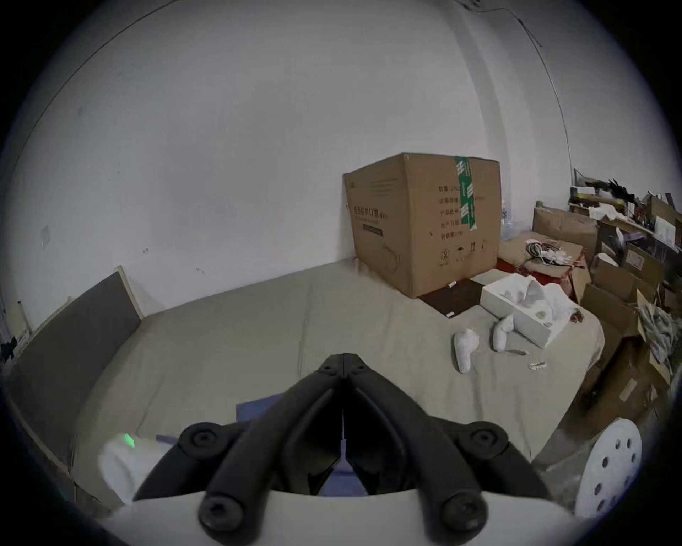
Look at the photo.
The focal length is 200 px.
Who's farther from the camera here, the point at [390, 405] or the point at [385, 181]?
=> the point at [385, 181]
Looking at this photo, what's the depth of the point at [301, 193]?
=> 102.2 centimetres
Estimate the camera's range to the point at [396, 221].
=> 66.4 centimetres
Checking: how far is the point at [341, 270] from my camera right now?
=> 104.7 centimetres
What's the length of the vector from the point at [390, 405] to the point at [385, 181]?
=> 71.6 centimetres
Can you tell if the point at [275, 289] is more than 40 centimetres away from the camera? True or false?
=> true
